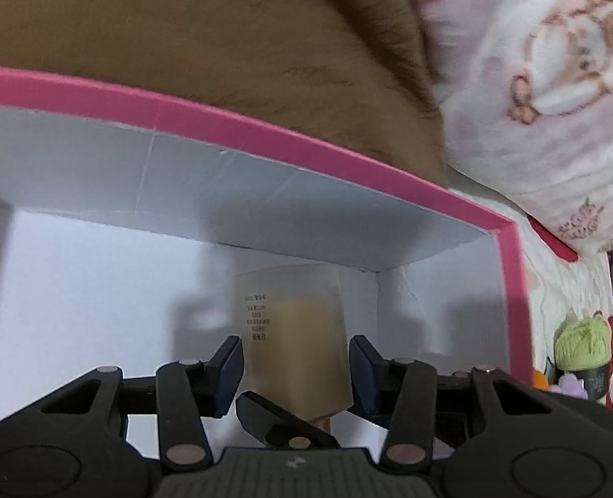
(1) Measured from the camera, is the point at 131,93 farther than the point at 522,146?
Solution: no
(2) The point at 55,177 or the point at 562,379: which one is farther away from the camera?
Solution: point at 562,379
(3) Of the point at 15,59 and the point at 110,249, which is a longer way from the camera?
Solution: point at 110,249
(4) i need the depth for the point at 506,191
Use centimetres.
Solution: 29.7
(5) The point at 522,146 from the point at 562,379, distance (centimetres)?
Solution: 26.3
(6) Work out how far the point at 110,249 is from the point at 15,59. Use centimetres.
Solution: 10.1
